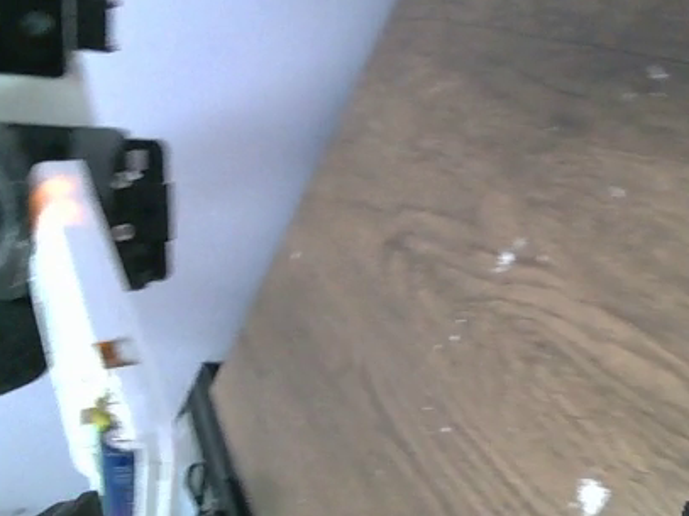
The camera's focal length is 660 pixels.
The remote at <83, 345> from the spot at pixel <588, 4>, distance?
1) 16 inches
2) 8 inches
1
What's the 3D distance the purple battery at <121, 493> to the spot at pixel <547, 137>?
1) 14 inches
2) 63 inches
3) 30 inches
1
What's the distance from my viewpoint to the spot at pixel <588, 4>?
1) 35 inches
2) 17 inches
2
Which one's nearer, the spot at pixel <198, 210> or the remote at <83, 345>?
1) the remote at <83, 345>
2) the spot at pixel <198, 210>
1
Find the distance between the purple battery at <121, 493> and the camera.
1) 6 inches
2) 3 inches
1
